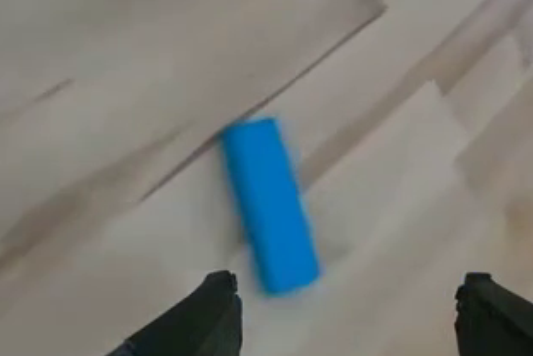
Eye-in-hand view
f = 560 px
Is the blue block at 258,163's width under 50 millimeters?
Yes.

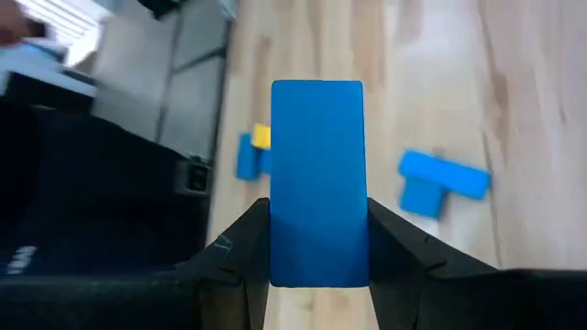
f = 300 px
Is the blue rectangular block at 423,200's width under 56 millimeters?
Yes.

